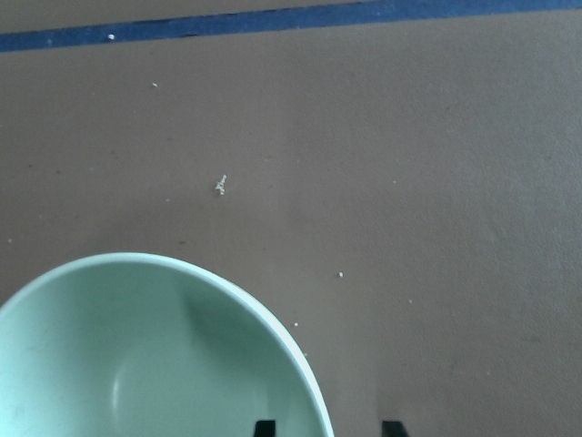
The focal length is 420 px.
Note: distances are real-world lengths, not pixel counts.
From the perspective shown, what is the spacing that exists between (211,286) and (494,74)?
14.0 centimetres

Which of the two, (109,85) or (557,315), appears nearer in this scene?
(557,315)

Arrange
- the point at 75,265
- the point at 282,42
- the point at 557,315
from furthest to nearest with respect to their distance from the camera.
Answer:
the point at 282,42 > the point at 557,315 > the point at 75,265

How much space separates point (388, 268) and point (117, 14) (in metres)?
0.176

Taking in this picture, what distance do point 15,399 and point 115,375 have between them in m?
0.035

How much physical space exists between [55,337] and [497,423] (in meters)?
0.172

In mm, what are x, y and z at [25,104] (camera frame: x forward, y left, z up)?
(212, 134, 57)

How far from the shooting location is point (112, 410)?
0.581 ft

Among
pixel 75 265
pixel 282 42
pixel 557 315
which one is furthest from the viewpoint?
pixel 282 42

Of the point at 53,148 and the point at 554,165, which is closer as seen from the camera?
the point at 554,165

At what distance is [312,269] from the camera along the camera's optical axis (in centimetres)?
18.0

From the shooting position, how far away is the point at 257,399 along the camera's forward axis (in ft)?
0.551

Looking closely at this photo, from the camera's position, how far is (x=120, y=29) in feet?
0.672

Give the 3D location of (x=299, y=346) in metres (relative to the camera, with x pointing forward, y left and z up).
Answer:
(0.179, -0.003, -0.055)

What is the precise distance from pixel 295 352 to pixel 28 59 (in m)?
0.198

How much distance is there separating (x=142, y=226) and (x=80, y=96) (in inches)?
2.86

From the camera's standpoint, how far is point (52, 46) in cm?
21.1

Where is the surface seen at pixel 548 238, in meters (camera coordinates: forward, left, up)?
(0.164, -0.100, -0.009)

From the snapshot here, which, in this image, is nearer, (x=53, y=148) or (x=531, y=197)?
(x=531, y=197)

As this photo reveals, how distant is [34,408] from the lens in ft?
0.532

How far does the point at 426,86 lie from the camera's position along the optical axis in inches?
6.93

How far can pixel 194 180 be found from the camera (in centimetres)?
19.2

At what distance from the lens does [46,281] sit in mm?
139
